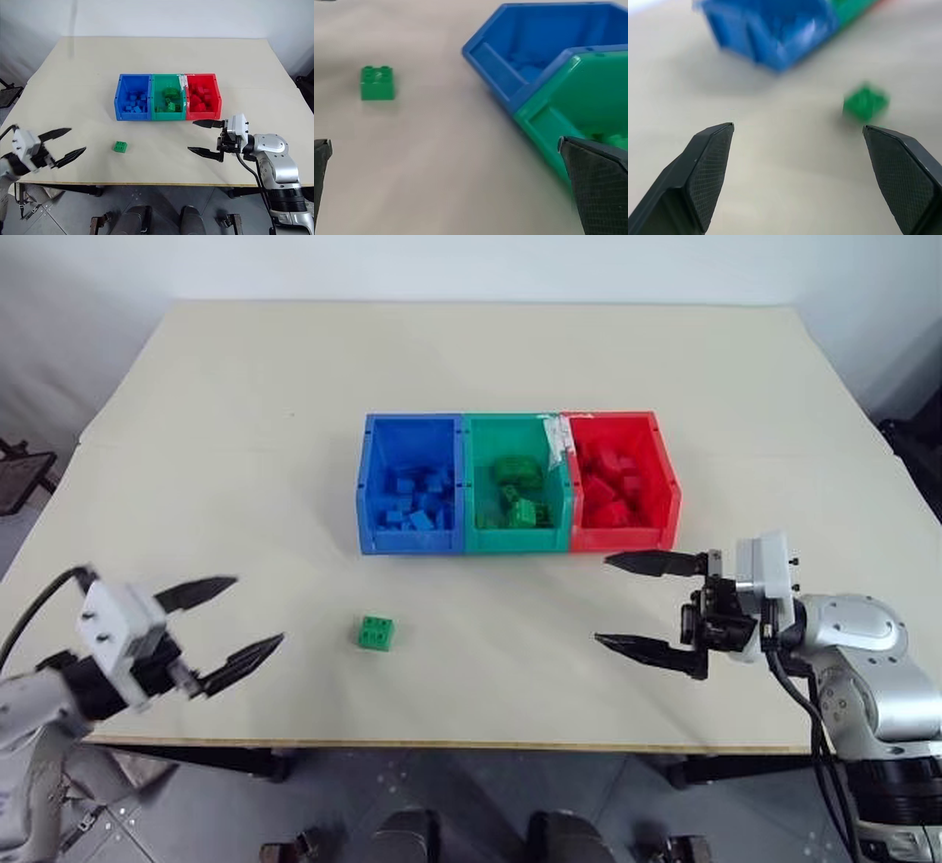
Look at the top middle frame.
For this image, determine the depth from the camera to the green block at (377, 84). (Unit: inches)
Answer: 12 in
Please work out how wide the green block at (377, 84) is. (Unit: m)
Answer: 0.03 m
